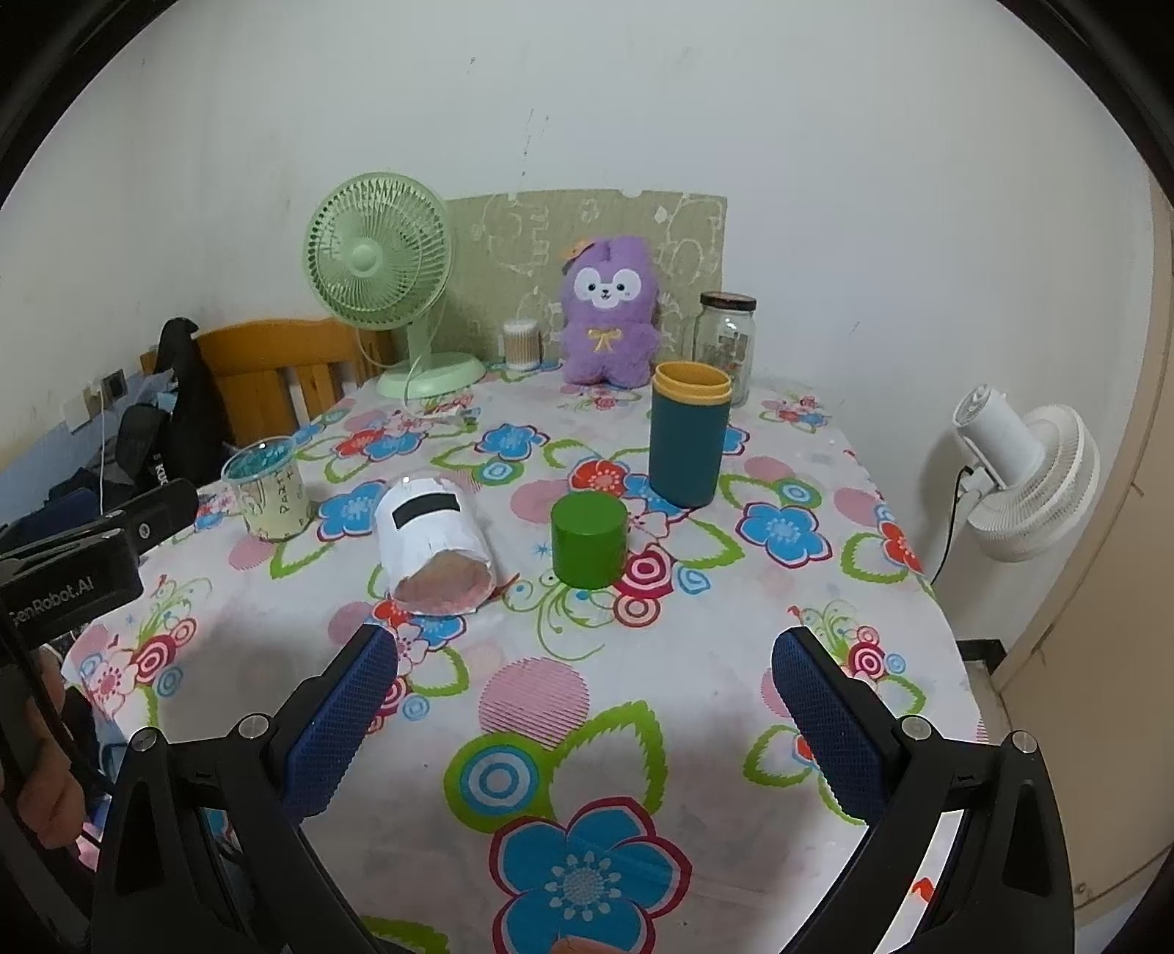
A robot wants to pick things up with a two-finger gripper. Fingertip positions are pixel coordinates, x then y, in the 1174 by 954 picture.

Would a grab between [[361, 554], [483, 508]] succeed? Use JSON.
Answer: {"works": true}

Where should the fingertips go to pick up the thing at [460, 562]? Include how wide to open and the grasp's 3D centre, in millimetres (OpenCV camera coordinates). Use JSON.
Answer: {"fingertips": [[366, 567], [493, 526]], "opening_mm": 86, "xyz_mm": [-97, 28, 271]}

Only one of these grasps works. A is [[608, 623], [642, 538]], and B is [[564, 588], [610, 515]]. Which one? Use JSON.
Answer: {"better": "B", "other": "slips"}

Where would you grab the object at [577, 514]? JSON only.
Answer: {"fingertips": [[538, 548], [641, 547]]}

